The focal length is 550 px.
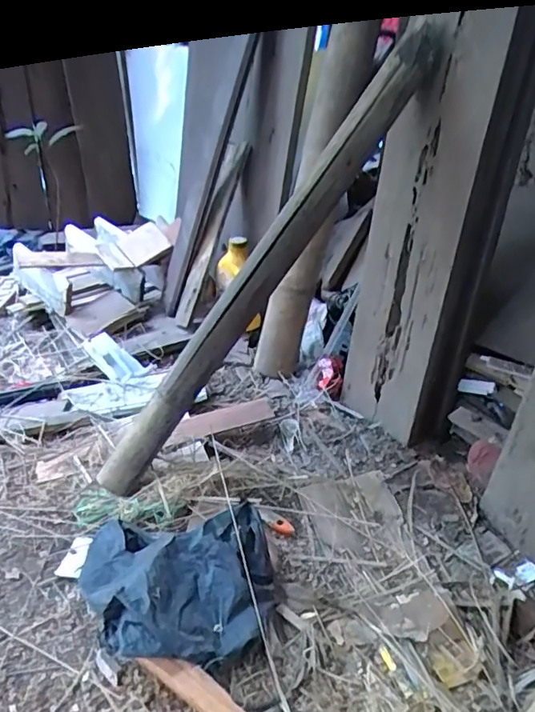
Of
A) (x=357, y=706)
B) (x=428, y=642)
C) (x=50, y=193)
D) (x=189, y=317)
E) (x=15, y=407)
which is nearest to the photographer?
(x=357, y=706)

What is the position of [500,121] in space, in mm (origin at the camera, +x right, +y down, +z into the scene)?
(320, -323, 762)

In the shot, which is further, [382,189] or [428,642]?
[382,189]

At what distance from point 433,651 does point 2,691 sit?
1.566 ft

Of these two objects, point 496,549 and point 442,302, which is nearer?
point 496,549

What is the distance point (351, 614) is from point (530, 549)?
27.0cm

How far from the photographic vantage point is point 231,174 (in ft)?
4.114

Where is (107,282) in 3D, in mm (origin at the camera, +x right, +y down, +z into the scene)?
(-387, -177, 1339)

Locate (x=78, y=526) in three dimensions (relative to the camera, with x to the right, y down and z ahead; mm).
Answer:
(-272, 246, 795)

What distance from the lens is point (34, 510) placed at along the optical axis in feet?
2.689

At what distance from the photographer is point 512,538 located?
774mm

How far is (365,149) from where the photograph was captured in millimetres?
813

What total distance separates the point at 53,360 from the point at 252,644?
0.799 meters

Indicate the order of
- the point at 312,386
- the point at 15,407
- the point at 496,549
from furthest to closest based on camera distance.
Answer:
1. the point at 312,386
2. the point at 15,407
3. the point at 496,549

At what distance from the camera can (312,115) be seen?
1.031 m

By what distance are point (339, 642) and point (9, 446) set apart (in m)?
0.619

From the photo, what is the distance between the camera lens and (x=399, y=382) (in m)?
0.963

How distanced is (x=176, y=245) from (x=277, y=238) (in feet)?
1.906

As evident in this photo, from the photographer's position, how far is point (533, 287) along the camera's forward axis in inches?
37.96

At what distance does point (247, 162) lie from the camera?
1.264 metres

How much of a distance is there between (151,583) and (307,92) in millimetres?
965

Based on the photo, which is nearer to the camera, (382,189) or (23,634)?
(23,634)

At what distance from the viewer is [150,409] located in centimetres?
80.7
